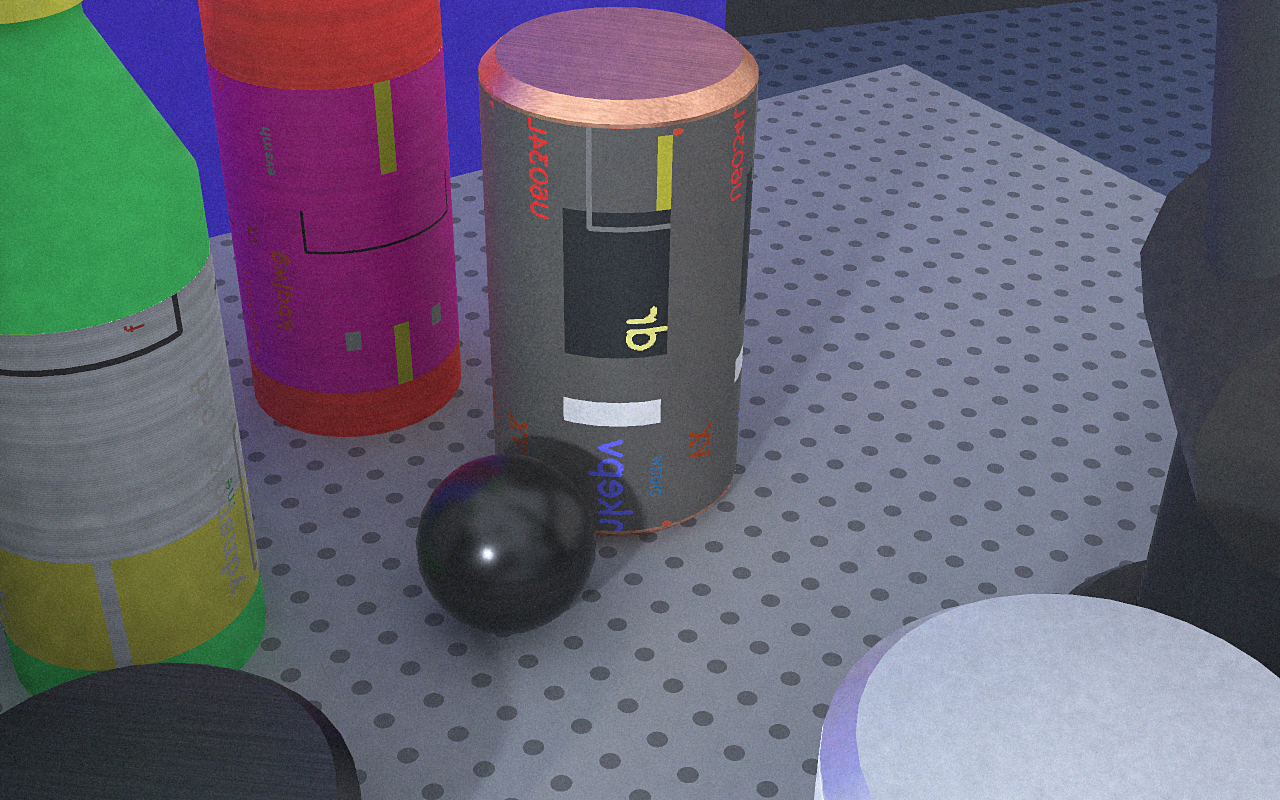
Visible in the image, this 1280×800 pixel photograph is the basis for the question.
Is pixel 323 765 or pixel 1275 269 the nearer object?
pixel 1275 269

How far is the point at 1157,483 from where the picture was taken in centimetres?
43.8

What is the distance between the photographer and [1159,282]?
0.30m

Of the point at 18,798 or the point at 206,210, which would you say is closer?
the point at 18,798

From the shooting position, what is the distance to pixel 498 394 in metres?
0.41

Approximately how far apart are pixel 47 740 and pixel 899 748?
18.8cm

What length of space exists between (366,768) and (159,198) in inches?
5.14

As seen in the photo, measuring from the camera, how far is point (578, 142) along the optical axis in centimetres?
35.0

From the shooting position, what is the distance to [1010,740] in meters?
0.19

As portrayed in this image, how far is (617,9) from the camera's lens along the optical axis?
39.4 centimetres

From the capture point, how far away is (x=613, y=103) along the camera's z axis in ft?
1.14

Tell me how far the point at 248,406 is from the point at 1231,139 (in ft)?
0.97

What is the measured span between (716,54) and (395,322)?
0.12 metres

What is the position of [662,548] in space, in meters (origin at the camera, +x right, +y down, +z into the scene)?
(0.006, 0.038, 0.412)

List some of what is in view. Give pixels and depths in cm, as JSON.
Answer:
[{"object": "can", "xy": [619, 254], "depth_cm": 36.4}]

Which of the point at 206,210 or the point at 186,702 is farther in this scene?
the point at 206,210

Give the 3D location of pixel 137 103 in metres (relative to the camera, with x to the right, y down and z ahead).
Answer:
(-0.097, -0.057, 0.308)

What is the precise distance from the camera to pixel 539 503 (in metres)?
0.36
